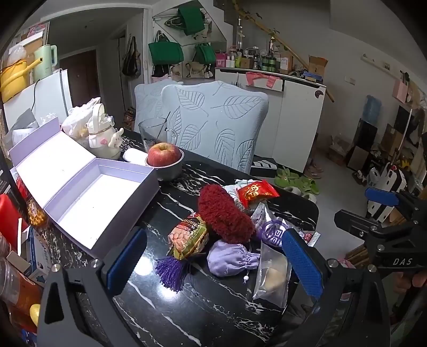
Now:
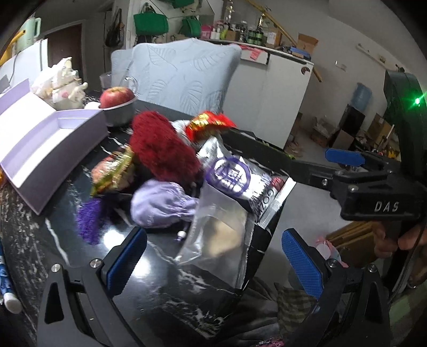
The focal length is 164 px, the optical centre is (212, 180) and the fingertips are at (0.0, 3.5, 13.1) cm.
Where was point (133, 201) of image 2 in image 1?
[209, 259]
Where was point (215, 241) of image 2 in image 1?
[271, 282]
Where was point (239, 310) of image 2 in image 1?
[280, 323]
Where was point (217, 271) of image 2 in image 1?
[271, 299]
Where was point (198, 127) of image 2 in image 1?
[251, 197]
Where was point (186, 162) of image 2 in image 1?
[248, 230]
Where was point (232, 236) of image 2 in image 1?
[280, 277]
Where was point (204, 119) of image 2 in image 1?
[255, 191]
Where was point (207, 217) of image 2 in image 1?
[267, 268]
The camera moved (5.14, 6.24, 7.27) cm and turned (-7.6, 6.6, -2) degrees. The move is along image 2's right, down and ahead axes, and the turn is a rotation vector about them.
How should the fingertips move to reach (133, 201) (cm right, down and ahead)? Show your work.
Match in image 1: (209, 259)
Lens distortion: too large to triangulate
Depth ≈ 16.1 cm
Right of the camera ≈ -8.5 cm
Down from the camera ≈ 2.3 cm
From the fingertips = (right, down, depth) - fingertips = (-8.5, 2.3, 16.1) - (0.0, 3.5, 13.1) = (-8.5, -1.2, 3.0) cm
Between the fingers? no
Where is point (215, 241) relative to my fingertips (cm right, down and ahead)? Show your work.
Match in image 1: (271, 282)
Lens distortion: too large to triangulate
Depth ≈ 14.6 cm
Right of the camera ≈ 0.3 cm
Down from the camera ≈ 5.7 cm
From the fingertips = (right, down, depth) - fingertips = (0.3, 5.7, 14.6) - (0.0, 3.5, 13.1) = (0.3, 2.2, 1.5) cm
Between the fingers? no
